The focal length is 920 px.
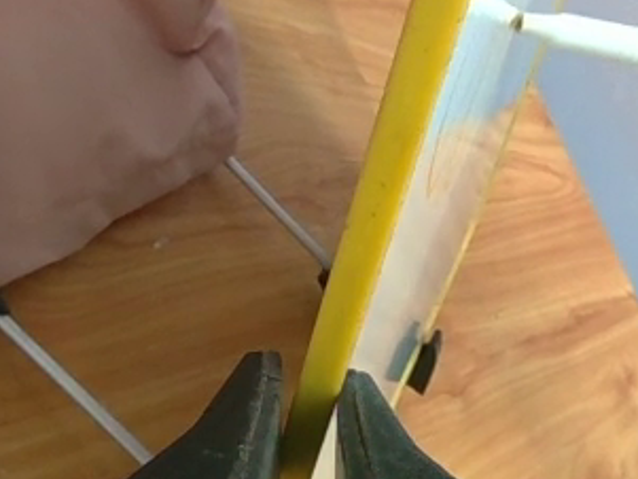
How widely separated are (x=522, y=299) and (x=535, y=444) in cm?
10.6

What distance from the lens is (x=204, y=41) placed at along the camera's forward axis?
0.366m

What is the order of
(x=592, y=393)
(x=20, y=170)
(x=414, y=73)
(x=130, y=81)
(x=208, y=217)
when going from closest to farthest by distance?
(x=414, y=73), (x=20, y=170), (x=130, y=81), (x=208, y=217), (x=592, y=393)

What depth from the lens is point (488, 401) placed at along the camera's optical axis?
1.641 ft

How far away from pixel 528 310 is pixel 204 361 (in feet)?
0.994

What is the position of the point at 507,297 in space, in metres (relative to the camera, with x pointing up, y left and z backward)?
(-0.037, -0.118, -0.572)

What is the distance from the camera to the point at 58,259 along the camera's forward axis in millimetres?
300

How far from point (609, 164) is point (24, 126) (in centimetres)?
65.7

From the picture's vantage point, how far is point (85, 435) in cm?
29.0

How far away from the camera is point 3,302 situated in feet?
0.946

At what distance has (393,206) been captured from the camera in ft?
0.374

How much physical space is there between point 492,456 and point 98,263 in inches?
9.84

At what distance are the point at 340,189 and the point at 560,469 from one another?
0.696 ft

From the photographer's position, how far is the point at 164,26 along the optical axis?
34.8 cm

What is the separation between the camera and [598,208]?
33.38 inches

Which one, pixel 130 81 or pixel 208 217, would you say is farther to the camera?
pixel 208 217

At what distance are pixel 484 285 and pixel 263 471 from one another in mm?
465

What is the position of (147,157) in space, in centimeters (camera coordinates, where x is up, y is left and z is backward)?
(2.9, 6.2, -33.4)

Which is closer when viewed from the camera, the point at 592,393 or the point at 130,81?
the point at 130,81

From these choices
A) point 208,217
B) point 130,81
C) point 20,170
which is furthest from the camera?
point 208,217

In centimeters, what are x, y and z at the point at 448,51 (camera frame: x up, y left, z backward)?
(2.1, -1.5, -10.4)

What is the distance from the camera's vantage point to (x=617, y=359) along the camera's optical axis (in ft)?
2.198
